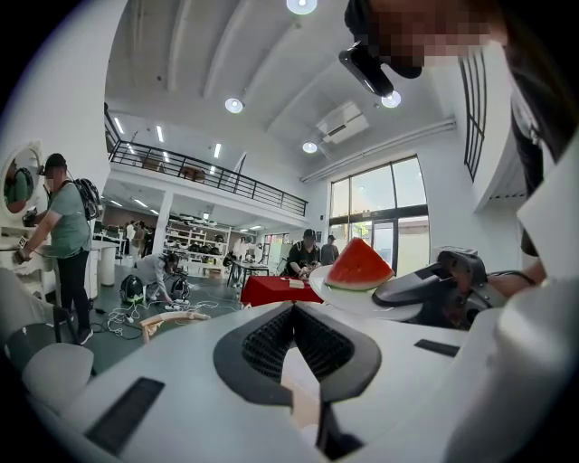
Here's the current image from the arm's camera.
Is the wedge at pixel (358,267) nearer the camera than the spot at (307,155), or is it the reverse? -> wedge at pixel (358,267)
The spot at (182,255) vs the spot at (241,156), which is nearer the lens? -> spot at (182,255)
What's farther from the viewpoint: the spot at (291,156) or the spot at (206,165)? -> spot at (291,156)
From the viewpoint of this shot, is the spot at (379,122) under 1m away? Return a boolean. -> False
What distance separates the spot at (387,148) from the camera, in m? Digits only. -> 3.44
